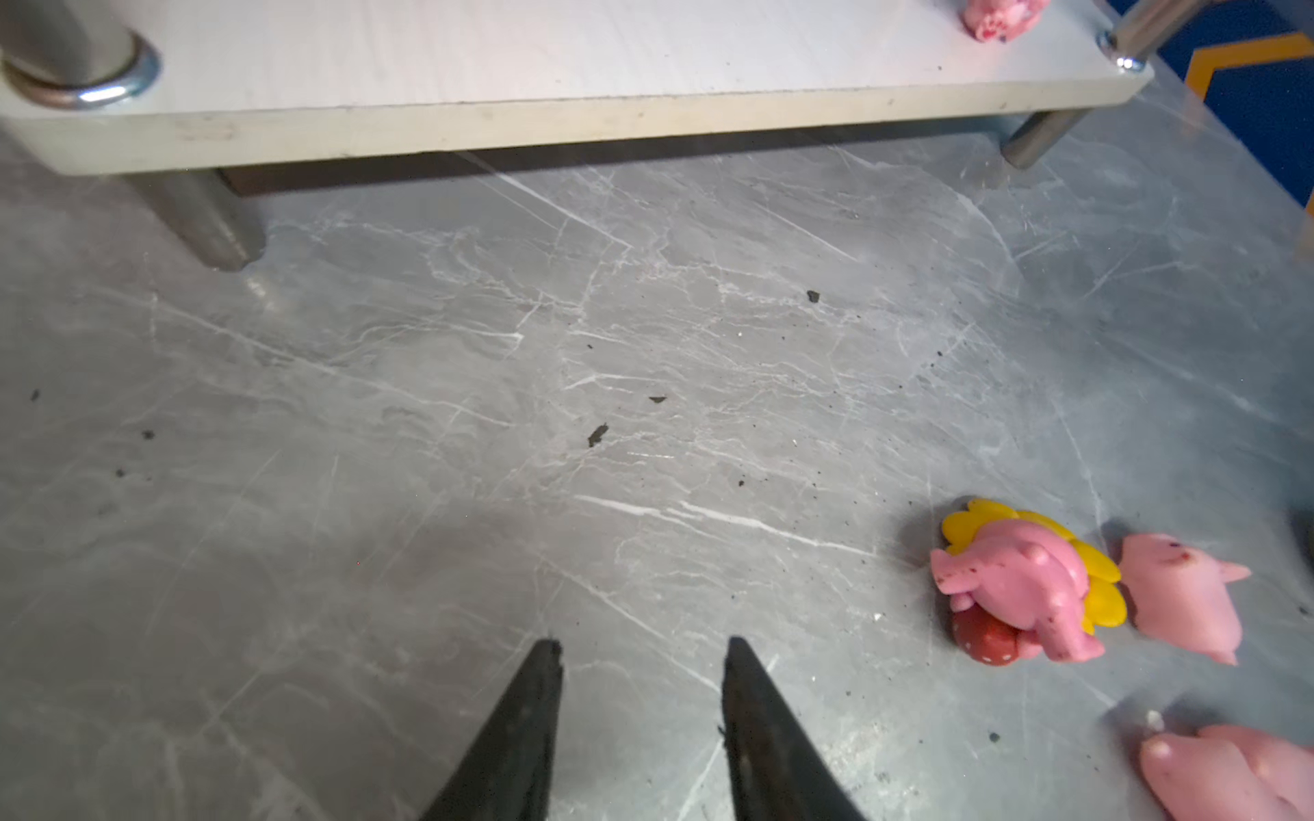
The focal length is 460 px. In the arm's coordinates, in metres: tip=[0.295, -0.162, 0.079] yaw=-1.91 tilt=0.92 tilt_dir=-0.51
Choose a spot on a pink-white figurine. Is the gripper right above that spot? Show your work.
Pink-white figurine: at (1174, 579)
Going straight down, the gripper lands at: (590, 654)
Error right in the image ~ 0.244 m
Error up in the image ~ 0.024 m
Image right, in the arm's axes = (cos(yaw), sin(yaw)) = (cos(-1.91), sin(-1.91)) = (-0.333, -0.943)
Image up, in the arm's axes = (-sin(yaw), cos(yaw)) = (0.943, -0.333)
Move = error right * image right + error up * image up = 0.244 * (-0.333, -0.943) + 0.024 * (0.943, -0.333) = (-0.059, -0.238) m
Target = tip + move = (0.295, -0.162) + (-0.059, -0.238) = (0.236, -0.400) m
Length of the move = sqrt((-0.059)**2 + (-0.238)**2) = 0.245 m
Lined up (within 0.02 m)? 0.245 >= 0.02, so no
